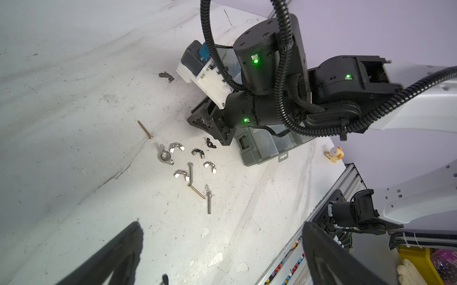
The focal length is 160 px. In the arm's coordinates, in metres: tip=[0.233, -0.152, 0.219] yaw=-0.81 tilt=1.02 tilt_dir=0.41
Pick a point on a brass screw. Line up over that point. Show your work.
Brass screw: at (150, 137)
Going straight down, the gripper lands at: (159, 229)
Gap right in the image ≈ -0.040 m
Gap up in the image ≈ 0.140 m
Image right, in the arm's axes = (cos(yaw), sin(yaw)) = (cos(-0.81), sin(-0.81)) = (0.689, -0.724)
Image up, in the arm's axes = (-sin(yaw), cos(yaw)) = (0.724, 0.689)
Move = gap right · image right + gap up · image up = -0.040 · (0.689, -0.724) + 0.140 · (0.724, 0.689) = (0.074, 0.125) m
New position = tip + move = (0.233, -0.152) + (0.074, 0.125) = (0.307, -0.027) m
Distance to move = √(0.074² + 0.125²) = 0.145 m
Lined up to begin with (within 0.02 m)? 0.145 ≥ 0.02, so no
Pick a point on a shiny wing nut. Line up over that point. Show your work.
Shiny wing nut: at (208, 163)
Going straight down, the gripper lands at: (159, 229)
Gap right in the image ≈ 0.077 m
Gap up in the image ≈ 0.112 m
Image right, in the arm's axes = (cos(yaw), sin(yaw)) = (cos(-0.81), sin(-0.81)) = (0.689, -0.724)
Image up, in the arm's axes = (-sin(yaw), cos(yaw)) = (0.724, 0.689)
Move = gap right · image right + gap up · image up = 0.077 · (0.689, -0.724) + 0.112 · (0.724, 0.689) = (0.134, 0.021) m
New position = tip + move = (0.233, -0.152) + (0.134, 0.021) = (0.367, -0.131) m
Distance to move = √(0.134² + 0.021²) = 0.136 m
Lined up to begin with (within 0.02 m)? 0.136 ≥ 0.02, so no
